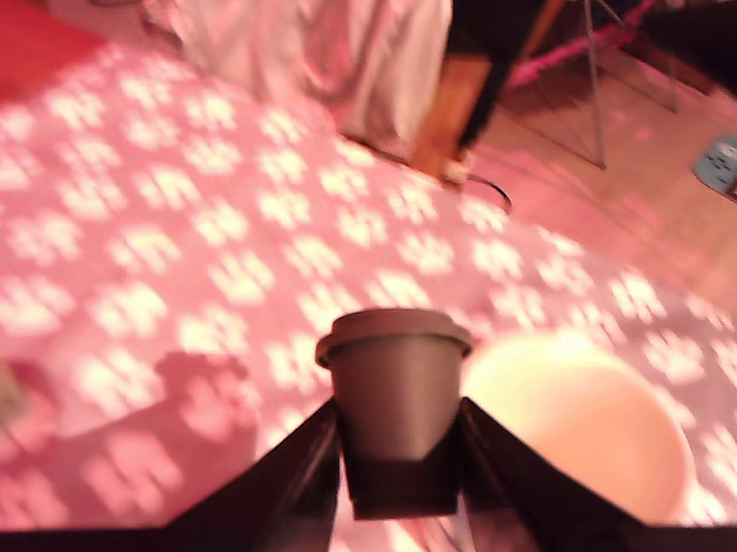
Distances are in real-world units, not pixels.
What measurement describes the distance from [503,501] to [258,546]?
0.038 m

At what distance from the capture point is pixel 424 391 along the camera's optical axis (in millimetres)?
112

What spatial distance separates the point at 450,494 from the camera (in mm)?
111

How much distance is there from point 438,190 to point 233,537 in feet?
1.113

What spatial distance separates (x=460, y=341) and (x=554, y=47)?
7.280ft

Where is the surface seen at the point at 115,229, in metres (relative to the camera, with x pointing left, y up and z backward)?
(0.137, 0.025, -0.315)

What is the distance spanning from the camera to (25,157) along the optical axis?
0.338 m

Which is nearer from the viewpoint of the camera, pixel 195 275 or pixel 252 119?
pixel 195 275

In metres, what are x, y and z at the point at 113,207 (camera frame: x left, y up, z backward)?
(0.143, 0.039, -0.325)

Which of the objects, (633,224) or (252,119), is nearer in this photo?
(252,119)

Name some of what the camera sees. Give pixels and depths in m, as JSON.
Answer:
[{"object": "dark capsule", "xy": [395, 385], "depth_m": 0.111}]

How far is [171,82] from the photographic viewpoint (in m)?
0.410

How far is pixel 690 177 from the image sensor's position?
1.720 metres

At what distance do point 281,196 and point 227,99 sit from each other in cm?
10.4

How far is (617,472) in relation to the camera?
21.8 centimetres

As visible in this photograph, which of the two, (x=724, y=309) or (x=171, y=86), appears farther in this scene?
(x=724, y=309)

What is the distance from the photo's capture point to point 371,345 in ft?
0.369

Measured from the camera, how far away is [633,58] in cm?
220.3
